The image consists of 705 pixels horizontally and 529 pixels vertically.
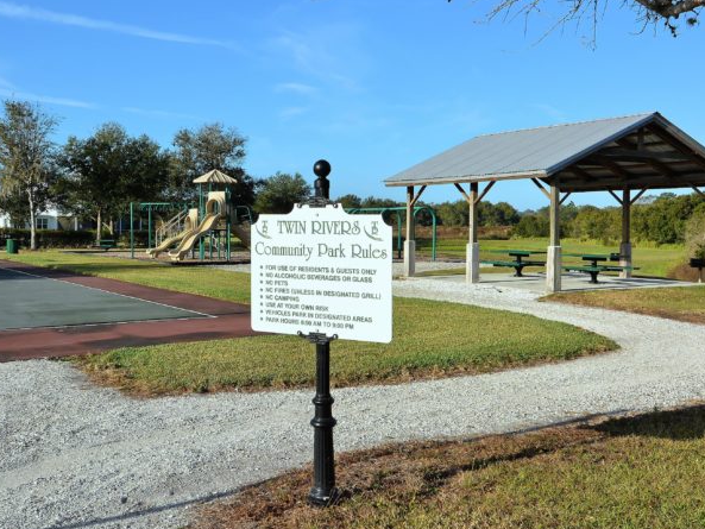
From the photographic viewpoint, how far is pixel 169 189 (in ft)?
177

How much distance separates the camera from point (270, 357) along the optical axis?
9627mm

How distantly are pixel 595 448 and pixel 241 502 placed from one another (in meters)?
2.65

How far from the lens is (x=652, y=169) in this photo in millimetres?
23262

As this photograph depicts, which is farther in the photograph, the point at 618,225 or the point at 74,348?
the point at 618,225

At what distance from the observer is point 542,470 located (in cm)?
526

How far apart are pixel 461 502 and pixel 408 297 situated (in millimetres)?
12882

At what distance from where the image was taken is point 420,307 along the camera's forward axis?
15.3 meters

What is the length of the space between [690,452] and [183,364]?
5.61 m

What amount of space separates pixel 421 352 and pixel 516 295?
951 cm

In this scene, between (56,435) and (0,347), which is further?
(0,347)

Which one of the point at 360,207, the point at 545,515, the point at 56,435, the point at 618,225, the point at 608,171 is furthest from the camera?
the point at 618,225

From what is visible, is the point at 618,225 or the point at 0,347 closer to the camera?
the point at 0,347

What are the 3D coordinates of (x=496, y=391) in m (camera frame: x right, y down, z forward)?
(1.46, 1.30, 8.13)

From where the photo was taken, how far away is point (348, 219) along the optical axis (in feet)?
14.8

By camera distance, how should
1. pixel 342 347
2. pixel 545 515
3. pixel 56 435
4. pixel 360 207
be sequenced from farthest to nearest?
pixel 360 207 → pixel 342 347 → pixel 56 435 → pixel 545 515

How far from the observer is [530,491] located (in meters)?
4.79

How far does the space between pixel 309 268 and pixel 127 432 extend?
107 inches

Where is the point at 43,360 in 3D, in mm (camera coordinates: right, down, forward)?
(-3865, 1203, 9762)

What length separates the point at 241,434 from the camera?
20.8 ft

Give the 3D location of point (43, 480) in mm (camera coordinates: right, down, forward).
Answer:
(-2063, 1442, 5229)

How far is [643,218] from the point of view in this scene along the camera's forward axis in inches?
1725

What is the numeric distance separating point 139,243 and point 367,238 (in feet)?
157
